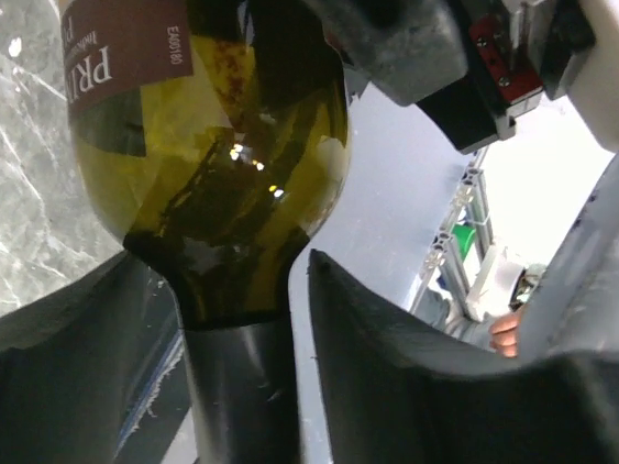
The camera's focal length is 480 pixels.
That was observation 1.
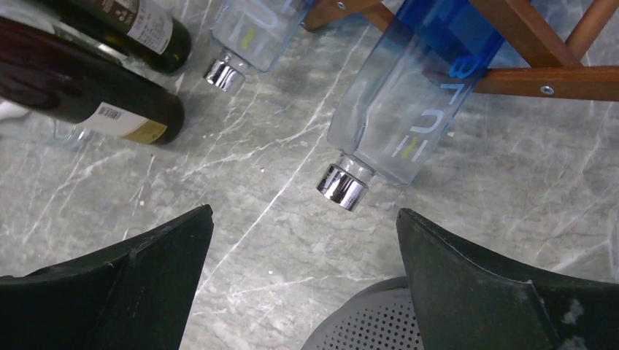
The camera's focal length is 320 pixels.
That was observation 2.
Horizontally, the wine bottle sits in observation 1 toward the left.
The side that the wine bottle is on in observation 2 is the left.
